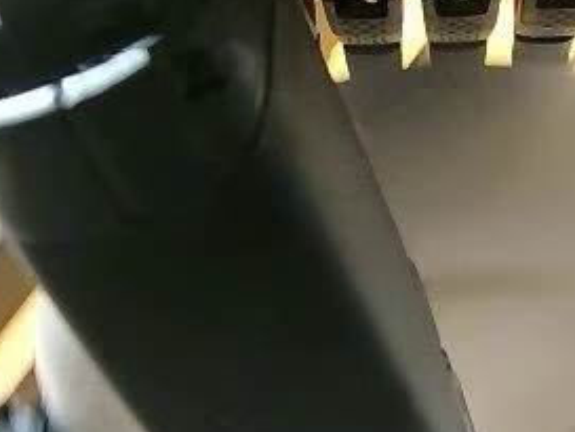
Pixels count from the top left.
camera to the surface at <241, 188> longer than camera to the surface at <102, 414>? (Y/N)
N
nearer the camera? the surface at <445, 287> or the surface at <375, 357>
The surface at <375, 357>
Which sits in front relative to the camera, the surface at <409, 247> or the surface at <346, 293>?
The surface at <346, 293>
